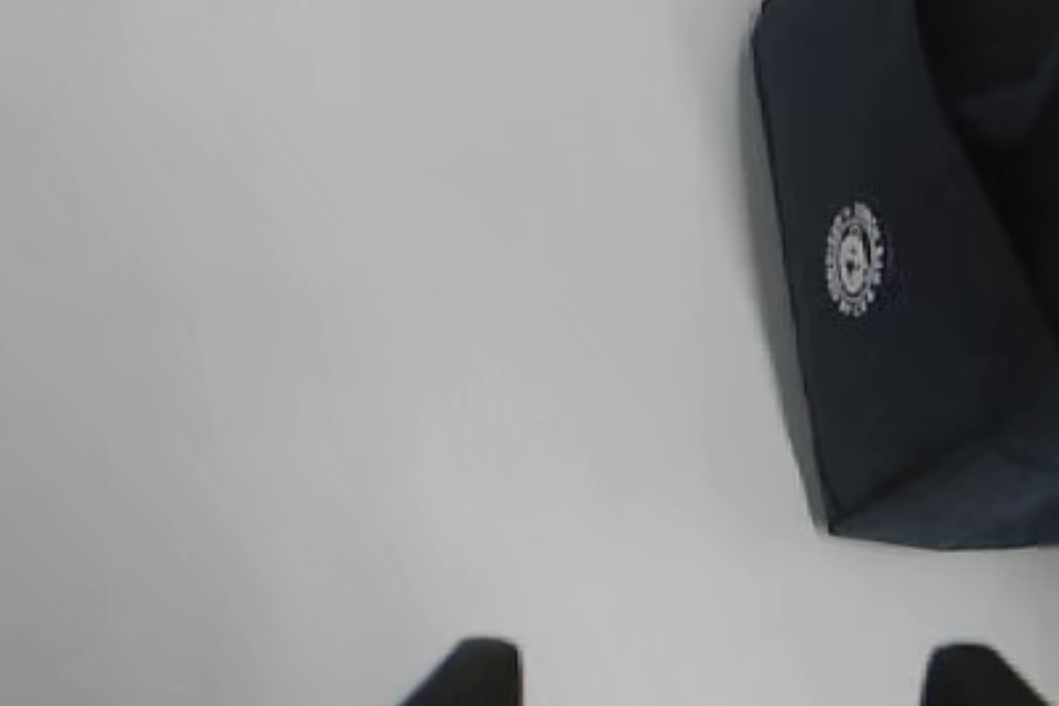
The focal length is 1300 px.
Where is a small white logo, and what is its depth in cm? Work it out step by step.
Position in the image: (855, 258)
Edges: (854, 205), (854, 317)
Span in the image = 317 - 205 = 112 px
Actual span ≈ 3.3 cm
Distance from the camera = focal length · actual span / span in the image = 1300 · 3.3 / 112 = 38.3 cm
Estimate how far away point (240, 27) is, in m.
0.473
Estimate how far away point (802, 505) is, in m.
0.416
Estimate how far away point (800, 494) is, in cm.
41.7
